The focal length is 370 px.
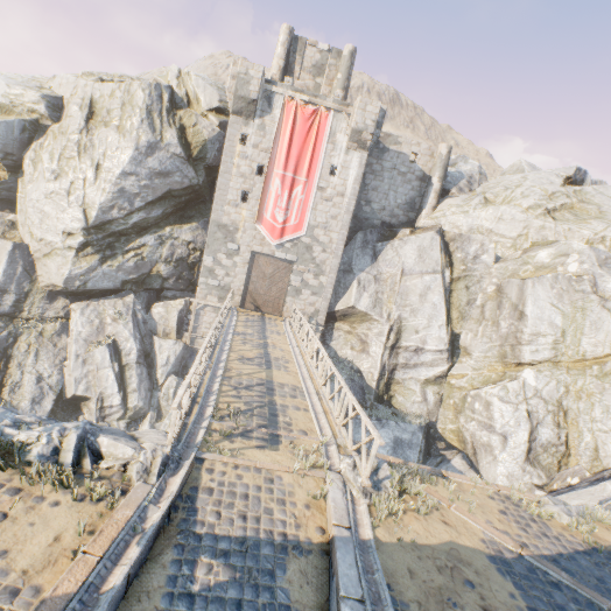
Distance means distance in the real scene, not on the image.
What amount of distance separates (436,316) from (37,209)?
26.7m

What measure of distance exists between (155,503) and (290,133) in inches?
890

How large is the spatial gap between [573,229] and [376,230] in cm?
1219

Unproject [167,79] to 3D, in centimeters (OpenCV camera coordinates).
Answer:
(-1009, -1632, 2739)

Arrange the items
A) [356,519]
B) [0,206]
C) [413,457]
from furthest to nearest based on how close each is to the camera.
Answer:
[0,206]
[413,457]
[356,519]

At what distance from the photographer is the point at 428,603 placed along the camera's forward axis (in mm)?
5679

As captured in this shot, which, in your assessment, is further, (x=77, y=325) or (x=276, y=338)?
(x=77, y=325)

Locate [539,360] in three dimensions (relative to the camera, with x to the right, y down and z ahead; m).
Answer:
(12.43, 3.01, 20.44)

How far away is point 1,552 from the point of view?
182 inches

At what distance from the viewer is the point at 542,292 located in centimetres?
2183

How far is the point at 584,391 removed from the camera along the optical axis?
18762 millimetres

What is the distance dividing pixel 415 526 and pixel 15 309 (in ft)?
83.5

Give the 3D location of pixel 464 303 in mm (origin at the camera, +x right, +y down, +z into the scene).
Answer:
(10569, -56, 25497)

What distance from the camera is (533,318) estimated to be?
843 inches

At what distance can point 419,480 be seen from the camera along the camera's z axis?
889cm

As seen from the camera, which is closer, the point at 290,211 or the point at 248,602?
the point at 248,602

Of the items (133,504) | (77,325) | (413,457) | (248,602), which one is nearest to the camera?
(248,602)

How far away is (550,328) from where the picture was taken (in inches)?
821

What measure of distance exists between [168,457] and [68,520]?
1.99 metres

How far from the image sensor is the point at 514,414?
19.7 meters

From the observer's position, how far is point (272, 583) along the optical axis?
18.7 ft

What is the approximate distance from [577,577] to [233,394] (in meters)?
8.80

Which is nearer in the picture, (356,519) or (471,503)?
(356,519)
